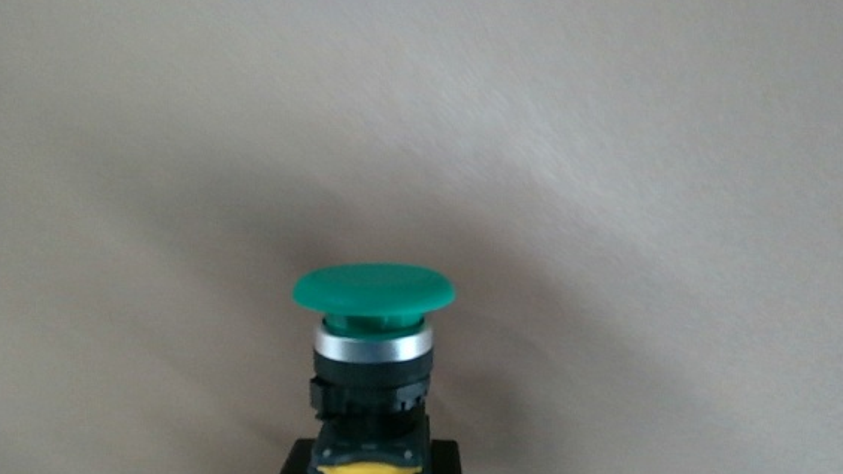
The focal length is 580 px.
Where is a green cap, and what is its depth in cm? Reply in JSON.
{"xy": [373, 288], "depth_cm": 13.4}
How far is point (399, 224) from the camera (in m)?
0.17
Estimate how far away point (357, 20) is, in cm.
16.8
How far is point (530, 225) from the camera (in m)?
0.17
